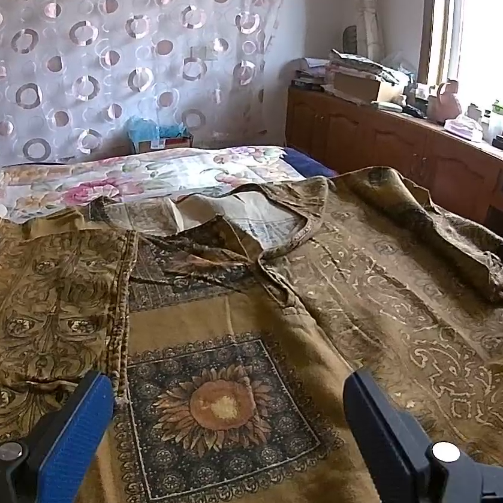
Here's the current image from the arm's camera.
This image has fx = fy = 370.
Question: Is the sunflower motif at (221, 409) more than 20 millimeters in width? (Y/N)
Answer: Y.

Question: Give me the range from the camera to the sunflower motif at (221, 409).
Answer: 17.5 centimeters.

